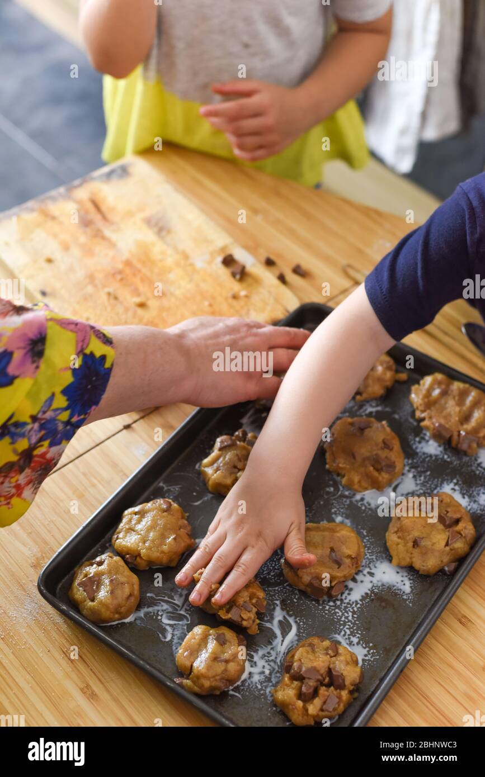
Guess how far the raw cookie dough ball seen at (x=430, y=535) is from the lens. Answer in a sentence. I'd estimate 32.3 inches.
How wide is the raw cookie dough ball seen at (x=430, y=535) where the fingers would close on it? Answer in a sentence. It measures about 2.6 inches.
